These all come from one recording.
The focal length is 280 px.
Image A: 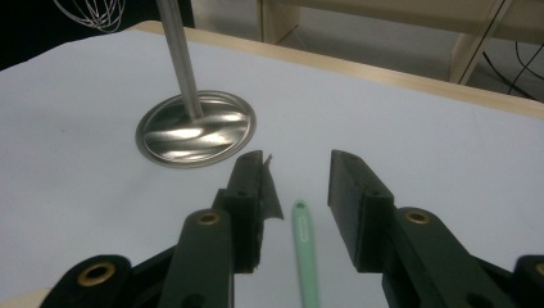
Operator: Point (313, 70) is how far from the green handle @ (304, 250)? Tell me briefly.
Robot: Approximately 11.9 inches.
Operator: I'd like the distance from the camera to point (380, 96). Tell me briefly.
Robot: 15.5 inches, roughly.
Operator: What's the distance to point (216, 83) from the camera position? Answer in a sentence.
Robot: I'd estimate 16.6 inches.
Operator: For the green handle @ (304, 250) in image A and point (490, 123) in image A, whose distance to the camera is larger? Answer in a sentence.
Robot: Point (490, 123) in image A sits farther back.
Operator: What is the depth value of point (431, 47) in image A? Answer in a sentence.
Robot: It's roughly 78.4 inches from the lens.
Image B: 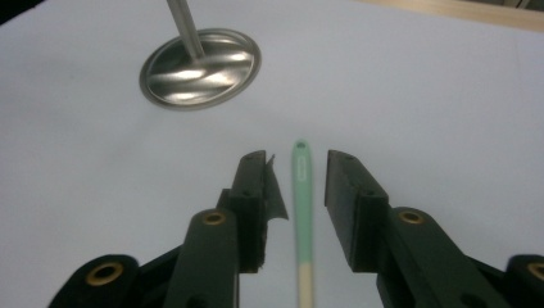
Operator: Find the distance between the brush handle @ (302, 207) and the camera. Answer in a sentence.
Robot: Its depth is about 8.9 inches.
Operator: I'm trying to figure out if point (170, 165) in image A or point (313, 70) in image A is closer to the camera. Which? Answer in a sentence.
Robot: Point (170, 165) in image A is in front.
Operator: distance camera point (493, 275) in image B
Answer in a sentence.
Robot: The camera is 2.4 inches from point (493, 275) in image B.
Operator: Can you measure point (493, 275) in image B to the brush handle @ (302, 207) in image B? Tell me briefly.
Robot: roughly 6.6 inches
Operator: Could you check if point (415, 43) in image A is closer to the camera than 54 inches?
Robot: no
